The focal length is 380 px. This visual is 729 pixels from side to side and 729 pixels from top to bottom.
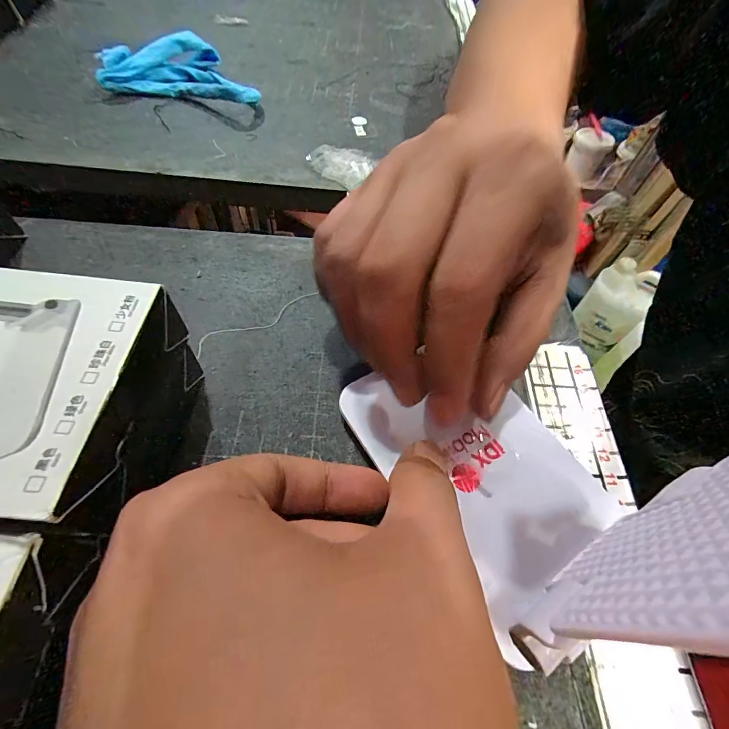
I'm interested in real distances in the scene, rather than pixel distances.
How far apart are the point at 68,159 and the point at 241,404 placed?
20.6cm

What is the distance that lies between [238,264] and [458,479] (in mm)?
151

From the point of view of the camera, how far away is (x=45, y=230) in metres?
0.205

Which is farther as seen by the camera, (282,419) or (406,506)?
(282,419)

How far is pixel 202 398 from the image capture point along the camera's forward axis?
157 millimetres

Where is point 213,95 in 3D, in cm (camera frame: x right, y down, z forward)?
(-10.6, -18.8, 26.7)

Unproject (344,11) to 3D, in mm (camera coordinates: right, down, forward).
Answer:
(-21, -371, 401)

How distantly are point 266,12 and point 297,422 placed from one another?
433 millimetres

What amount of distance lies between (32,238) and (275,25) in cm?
31.3

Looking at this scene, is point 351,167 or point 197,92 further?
point 197,92

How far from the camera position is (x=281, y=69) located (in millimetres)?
319

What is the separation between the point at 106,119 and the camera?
26.4cm

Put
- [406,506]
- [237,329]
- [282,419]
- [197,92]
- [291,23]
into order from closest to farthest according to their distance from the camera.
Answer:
[406,506] → [282,419] → [237,329] → [197,92] → [291,23]

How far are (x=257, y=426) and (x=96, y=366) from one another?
6.4 centimetres

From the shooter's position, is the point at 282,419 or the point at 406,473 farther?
the point at 282,419

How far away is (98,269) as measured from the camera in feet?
0.635

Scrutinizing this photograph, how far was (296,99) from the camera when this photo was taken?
0.295 meters

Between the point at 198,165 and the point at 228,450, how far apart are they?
0.189m

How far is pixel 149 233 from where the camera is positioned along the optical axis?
0.207m

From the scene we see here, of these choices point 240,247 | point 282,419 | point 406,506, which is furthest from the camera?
point 240,247

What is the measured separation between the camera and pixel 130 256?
198 millimetres

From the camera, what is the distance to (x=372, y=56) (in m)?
0.347

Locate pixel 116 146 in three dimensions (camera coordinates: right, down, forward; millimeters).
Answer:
(-161, -142, 248)
